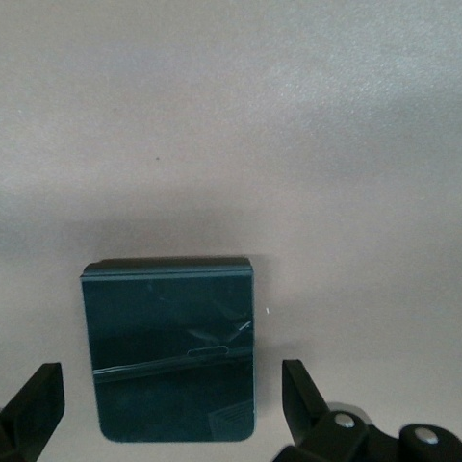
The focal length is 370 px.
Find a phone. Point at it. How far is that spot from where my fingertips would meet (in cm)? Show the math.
Where the fingertips would meet: at (172, 368), depth ≈ 16.4 cm
Phone: at (167, 349), depth ≈ 15.6 cm
Ahead = object depth - fingertip depth = 15.6 - 16.4 = -0.8 cm
Right of the fingertips ≈ -0.2 cm
Down from the fingertips ≈ -1.0 cm
Total distance = sqrt(ahead^2 + right^2 + down^2) = sqrt((-0.8)^2 + (-0.2)^2 + (-1.0)^2) = 1.3 cm
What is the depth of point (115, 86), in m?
0.15
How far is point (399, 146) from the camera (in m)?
0.15
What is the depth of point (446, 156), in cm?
15.2
